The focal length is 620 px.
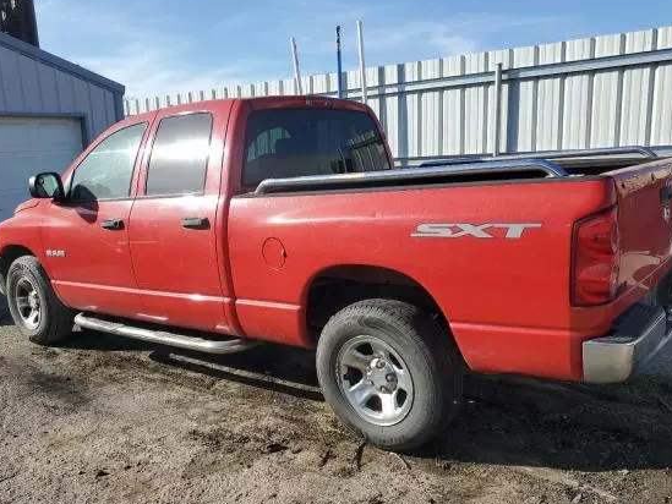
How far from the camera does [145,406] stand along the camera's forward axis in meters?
4.20

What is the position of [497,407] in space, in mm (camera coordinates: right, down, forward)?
(1041, 1006, 3995)

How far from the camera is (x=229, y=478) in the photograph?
3199 mm

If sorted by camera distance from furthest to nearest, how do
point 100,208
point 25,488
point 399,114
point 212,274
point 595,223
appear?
1. point 399,114
2. point 100,208
3. point 212,274
4. point 25,488
5. point 595,223

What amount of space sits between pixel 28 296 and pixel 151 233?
231 cm

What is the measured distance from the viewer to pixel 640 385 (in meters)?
4.27

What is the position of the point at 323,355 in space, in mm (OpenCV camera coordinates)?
(-71, 597, 3561)

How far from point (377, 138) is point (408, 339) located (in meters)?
2.32

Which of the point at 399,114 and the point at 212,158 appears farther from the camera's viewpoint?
the point at 399,114

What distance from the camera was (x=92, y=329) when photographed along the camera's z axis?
564 cm

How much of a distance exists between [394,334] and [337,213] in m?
0.72

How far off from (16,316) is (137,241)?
2.36 m

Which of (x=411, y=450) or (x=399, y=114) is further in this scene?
(x=399, y=114)

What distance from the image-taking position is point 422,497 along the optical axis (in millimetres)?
2975

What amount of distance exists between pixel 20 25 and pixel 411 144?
8.16 m

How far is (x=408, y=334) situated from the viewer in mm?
3197

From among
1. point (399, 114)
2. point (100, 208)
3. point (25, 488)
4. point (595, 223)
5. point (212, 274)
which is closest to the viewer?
point (595, 223)

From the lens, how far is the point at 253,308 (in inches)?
152

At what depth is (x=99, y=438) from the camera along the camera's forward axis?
372 centimetres

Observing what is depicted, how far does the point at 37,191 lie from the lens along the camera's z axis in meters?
5.16

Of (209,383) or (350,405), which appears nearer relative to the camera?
(350,405)

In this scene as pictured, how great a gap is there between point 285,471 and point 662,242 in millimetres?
2403

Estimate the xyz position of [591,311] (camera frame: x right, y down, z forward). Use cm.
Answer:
(112, 26, 271)
